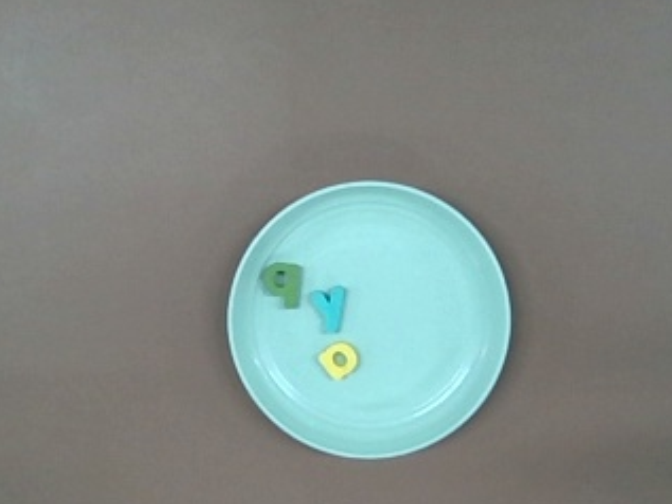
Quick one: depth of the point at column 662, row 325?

59.1 cm

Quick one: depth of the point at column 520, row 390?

60.3 cm

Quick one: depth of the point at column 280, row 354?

60.6 cm

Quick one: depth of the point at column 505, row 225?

59.2 cm

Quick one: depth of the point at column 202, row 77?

59.5 cm

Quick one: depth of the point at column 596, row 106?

58.0 cm

